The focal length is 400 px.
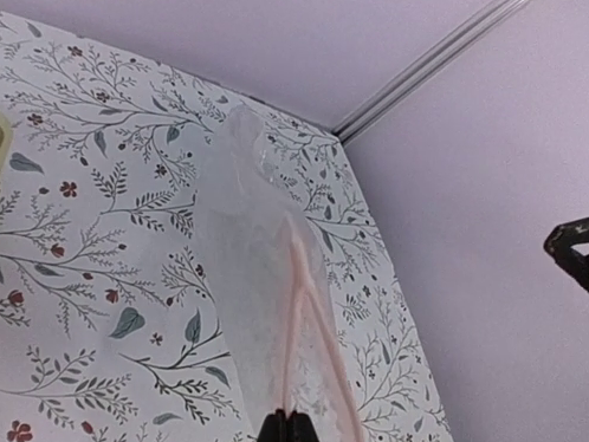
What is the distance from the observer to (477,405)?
0.562 meters

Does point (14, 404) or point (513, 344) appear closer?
point (14, 404)

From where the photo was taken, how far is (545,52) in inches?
21.43

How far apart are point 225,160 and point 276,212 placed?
0.291 feet

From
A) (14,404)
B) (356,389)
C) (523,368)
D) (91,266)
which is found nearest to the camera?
(14,404)

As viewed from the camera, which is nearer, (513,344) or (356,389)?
(356,389)

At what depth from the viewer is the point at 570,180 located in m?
0.512

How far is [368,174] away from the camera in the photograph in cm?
76.6

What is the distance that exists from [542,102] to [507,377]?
441 mm

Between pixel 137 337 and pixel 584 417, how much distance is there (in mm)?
615

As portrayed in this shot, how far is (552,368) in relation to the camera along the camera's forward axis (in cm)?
49.6

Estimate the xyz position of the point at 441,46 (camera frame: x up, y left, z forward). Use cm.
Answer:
(31.4, -26.6, 64.9)

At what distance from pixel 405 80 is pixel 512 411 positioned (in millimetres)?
602

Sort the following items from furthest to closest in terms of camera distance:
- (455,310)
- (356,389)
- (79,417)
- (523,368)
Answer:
(455,310)
(523,368)
(356,389)
(79,417)

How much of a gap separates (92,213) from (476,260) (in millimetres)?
554

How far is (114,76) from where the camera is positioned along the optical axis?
41.4 centimetres

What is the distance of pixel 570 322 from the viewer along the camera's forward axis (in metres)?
0.489

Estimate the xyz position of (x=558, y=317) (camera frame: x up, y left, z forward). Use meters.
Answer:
(-0.142, -0.395, 0.502)

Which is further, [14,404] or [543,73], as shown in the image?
[543,73]

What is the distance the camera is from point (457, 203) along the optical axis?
640mm

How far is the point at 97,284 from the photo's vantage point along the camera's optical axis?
0.286 metres

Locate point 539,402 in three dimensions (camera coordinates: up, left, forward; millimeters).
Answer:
(-277, -378, 498)

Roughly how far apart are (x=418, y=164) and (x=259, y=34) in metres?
0.356
